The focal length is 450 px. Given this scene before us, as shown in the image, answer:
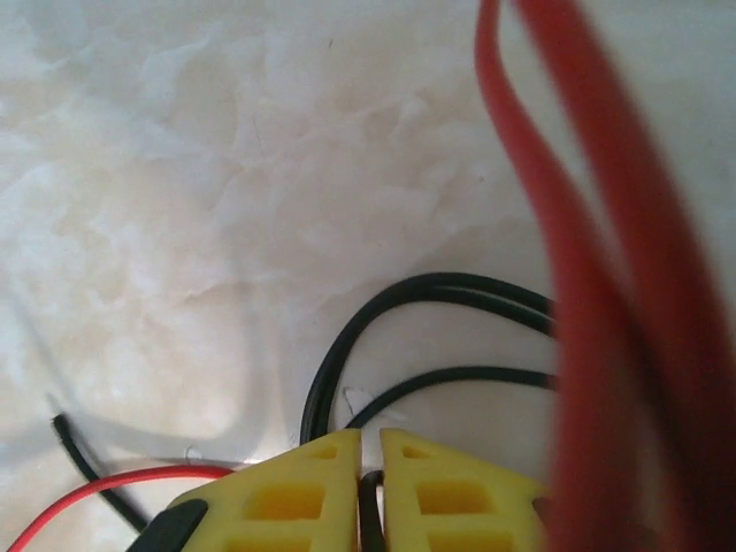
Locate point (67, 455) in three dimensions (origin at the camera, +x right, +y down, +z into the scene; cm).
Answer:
(-9.3, 5.4, 13.8)

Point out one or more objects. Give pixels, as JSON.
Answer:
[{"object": "black cable", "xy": [483, 285]}]

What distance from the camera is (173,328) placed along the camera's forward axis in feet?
0.41

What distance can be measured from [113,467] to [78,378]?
28mm

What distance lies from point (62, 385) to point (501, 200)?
138 millimetres

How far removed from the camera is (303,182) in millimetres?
112

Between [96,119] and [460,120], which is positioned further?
[96,119]

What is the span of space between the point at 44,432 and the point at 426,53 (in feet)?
0.51

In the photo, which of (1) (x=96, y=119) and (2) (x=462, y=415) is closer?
(2) (x=462, y=415)

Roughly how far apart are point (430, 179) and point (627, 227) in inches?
1.66

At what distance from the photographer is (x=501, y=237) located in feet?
0.33

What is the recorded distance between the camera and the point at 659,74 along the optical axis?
0.09m

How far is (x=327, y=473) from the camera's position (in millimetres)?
71

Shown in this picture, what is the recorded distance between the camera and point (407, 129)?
0.10m

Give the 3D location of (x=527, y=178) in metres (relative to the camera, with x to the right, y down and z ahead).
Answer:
(0.034, -0.022, 0.097)

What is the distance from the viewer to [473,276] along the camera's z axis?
10.1 cm

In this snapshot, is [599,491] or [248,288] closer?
[599,491]

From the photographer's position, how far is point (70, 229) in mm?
133
